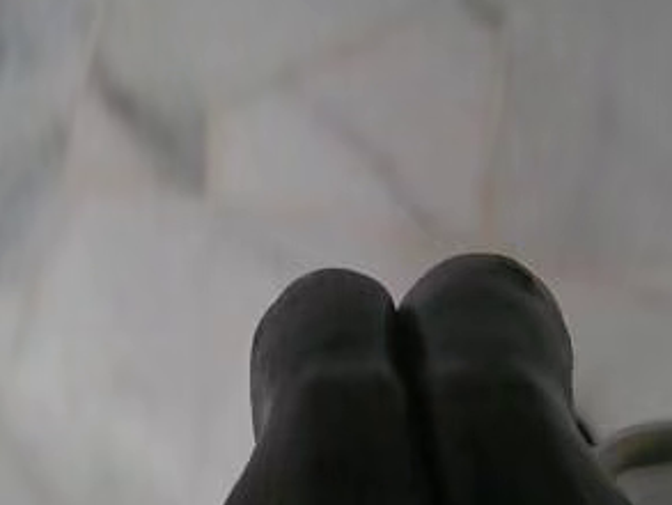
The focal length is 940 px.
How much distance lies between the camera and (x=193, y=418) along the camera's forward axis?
0.647 meters

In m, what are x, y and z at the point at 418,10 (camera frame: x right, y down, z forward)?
(0.055, -0.160, 0.621)

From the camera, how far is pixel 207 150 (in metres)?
0.638

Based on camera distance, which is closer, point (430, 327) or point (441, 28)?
point (430, 327)

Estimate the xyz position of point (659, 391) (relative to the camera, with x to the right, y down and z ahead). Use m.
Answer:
(0.213, 0.092, 0.609)

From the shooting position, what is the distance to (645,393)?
0.610 metres

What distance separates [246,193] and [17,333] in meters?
0.192

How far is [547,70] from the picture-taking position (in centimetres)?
61.3

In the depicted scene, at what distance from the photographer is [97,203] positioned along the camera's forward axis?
2.118 ft

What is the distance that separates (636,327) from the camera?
609 millimetres

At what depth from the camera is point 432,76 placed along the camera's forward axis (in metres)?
0.622

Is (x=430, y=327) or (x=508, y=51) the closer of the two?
(x=430, y=327)

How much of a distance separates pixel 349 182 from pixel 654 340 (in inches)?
8.94

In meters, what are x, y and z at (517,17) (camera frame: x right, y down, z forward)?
(0.119, -0.154, 0.615)

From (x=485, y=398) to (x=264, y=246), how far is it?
0.572 metres

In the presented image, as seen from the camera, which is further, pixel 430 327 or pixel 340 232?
pixel 340 232

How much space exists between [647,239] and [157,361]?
0.342 metres

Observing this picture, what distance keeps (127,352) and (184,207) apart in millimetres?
109

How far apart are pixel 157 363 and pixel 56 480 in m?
0.114

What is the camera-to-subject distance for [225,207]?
63.8cm

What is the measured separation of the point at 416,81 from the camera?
0.623 metres
